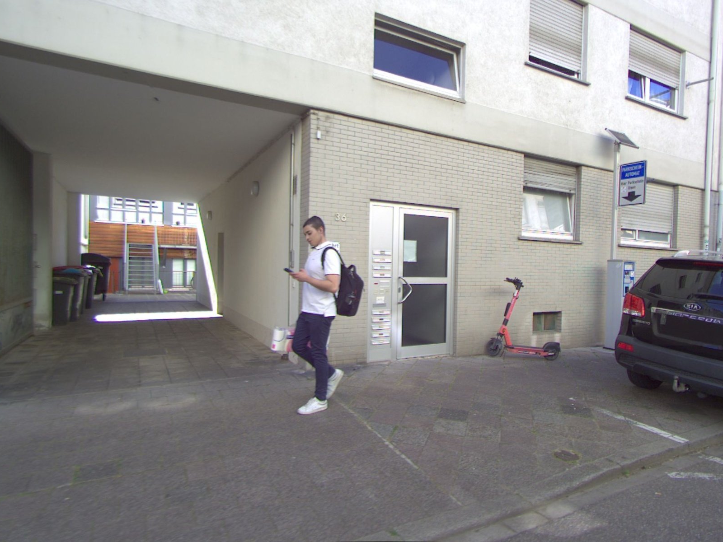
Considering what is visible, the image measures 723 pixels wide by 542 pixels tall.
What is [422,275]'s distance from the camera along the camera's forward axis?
6579mm

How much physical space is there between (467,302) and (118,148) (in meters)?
6.60

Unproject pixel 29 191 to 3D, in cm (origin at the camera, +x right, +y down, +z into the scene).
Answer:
(-591, -137, 834)

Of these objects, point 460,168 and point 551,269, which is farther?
point 551,269

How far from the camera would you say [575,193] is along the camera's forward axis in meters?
8.04

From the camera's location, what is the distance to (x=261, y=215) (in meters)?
7.43

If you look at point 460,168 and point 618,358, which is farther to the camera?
point 460,168

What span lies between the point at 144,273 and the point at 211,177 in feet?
42.5

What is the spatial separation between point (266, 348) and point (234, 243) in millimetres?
3109

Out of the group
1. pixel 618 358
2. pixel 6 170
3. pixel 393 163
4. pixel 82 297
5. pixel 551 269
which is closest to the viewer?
pixel 618 358

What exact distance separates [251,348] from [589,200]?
656cm

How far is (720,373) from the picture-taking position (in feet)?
13.1

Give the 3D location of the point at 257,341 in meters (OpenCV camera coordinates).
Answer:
(-1.72, 1.12, 7.53)

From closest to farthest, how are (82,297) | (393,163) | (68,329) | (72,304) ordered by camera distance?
1. (393,163)
2. (68,329)
3. (72,304)
4. (82,297)

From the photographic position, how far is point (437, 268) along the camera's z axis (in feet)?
24.0

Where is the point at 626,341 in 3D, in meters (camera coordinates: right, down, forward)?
(3.00, 0.77, 4.86)

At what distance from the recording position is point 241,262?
8734mm

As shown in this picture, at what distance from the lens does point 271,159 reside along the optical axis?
6.94 meters

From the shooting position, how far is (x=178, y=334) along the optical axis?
8078mm

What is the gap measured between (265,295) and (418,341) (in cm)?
270

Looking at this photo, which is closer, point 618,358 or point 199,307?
point 618,358

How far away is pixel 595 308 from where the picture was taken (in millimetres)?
8329

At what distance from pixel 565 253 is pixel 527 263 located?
3.21 feet
